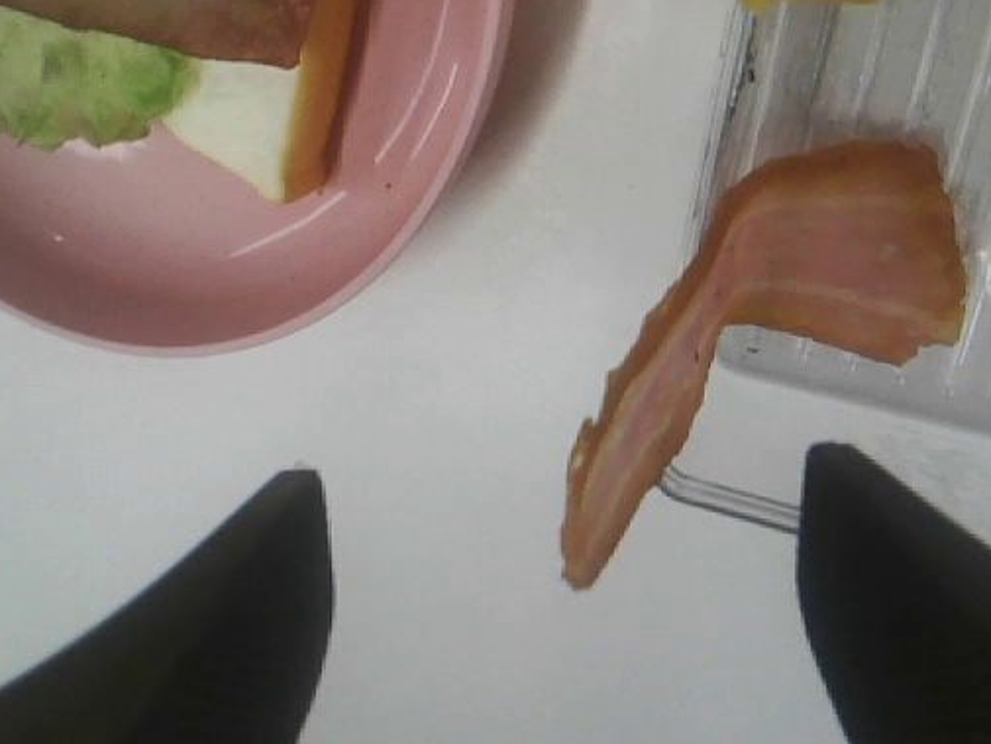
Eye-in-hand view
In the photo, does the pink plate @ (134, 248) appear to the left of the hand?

yep

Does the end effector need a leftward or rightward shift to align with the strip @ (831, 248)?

My answer: right.

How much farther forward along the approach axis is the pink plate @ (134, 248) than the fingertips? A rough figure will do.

About 15 cm along the axis.

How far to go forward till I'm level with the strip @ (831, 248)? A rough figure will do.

10 cm more.

